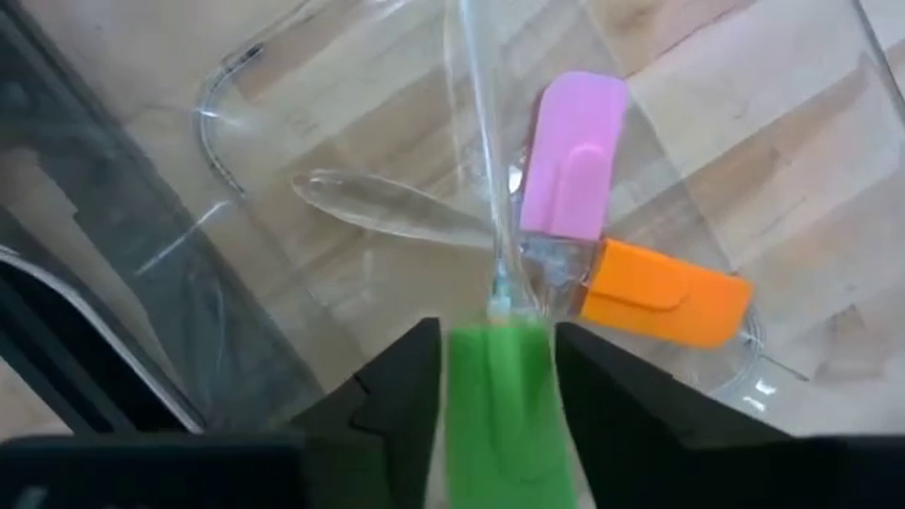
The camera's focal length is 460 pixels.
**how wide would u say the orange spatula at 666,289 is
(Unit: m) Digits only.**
0.034

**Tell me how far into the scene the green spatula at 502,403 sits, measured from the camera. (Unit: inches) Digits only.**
4.0

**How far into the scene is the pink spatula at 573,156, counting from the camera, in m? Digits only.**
0.171

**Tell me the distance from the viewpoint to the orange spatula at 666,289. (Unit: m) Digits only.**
0.180

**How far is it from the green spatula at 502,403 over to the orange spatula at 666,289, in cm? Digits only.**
10.8

